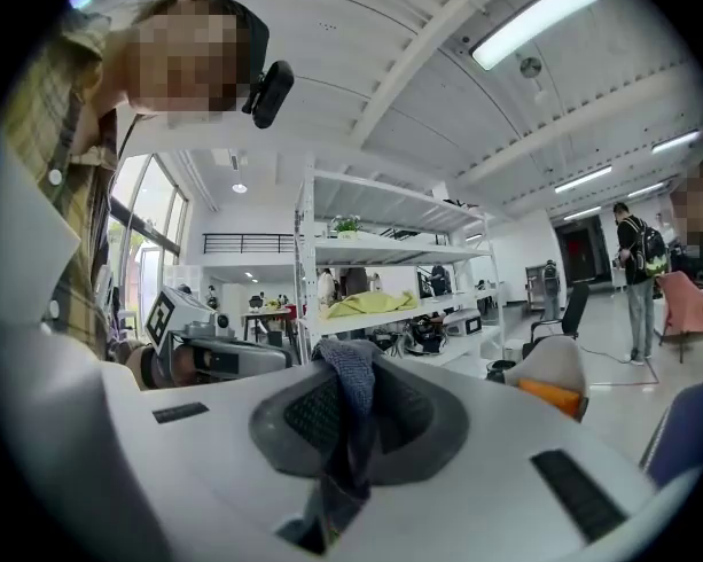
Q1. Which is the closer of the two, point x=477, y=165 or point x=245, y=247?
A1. The closer one is point x=477, y=165.

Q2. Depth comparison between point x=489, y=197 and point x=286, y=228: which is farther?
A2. My answer is point x=286, y=228.

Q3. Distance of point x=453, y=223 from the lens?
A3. It's about 1.77 m away.

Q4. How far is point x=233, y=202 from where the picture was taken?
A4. Close to 5.94 m.

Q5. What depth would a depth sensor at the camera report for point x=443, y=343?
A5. Point x=443, y=343 sits about 1.16 m away.

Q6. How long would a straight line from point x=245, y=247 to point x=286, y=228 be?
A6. That's roughly 1.76 m.

